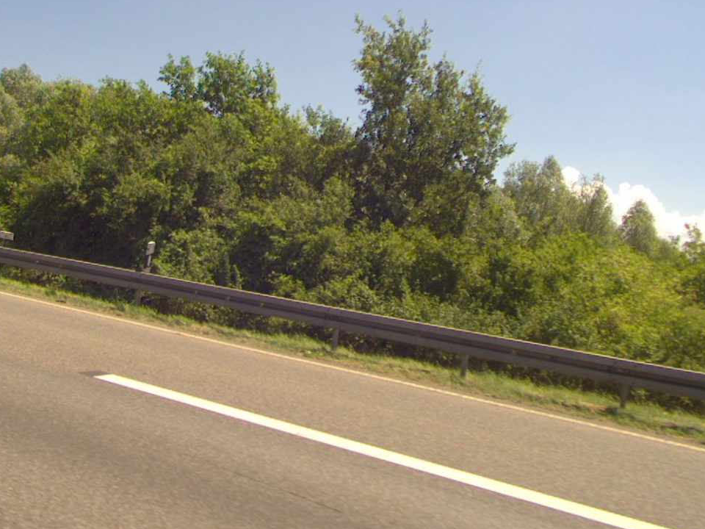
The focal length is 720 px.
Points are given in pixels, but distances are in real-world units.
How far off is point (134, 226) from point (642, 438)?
1172cm

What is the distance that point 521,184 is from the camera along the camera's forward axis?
70104 mm

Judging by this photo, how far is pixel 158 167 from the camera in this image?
17.1 metres

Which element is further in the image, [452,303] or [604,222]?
[604,222]

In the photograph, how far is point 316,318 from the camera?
1129 cm

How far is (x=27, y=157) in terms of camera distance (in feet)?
71.4

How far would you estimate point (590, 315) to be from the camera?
12.4m

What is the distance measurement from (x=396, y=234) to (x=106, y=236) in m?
7.44

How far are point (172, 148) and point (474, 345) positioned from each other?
38.7 ft

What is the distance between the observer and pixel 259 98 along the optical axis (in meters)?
21.5

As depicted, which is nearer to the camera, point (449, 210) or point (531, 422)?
point (531, 422)

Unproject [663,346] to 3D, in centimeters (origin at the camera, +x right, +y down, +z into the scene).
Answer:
(485, 123, 1225)

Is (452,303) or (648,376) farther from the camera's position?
(452,303)

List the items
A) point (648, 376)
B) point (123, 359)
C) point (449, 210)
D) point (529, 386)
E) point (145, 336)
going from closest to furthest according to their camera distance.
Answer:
1. point (123, 359)
2. point (648, 376)
3. point (145, 336)
4. point (529, 386)
5. point (449, 210)

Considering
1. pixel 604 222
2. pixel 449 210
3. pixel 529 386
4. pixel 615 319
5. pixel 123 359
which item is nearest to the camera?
pixel 123 359

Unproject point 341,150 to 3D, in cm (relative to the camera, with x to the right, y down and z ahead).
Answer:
(-33, -293, 1951)

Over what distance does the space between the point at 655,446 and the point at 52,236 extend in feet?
47.5

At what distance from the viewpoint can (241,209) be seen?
662 inches

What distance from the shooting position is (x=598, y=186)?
220 feet

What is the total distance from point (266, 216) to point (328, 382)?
22.3 feet

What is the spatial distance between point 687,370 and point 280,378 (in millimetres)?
6367

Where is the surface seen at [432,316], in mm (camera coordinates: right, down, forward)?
(1287, 829, 12377)

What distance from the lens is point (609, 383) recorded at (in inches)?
378
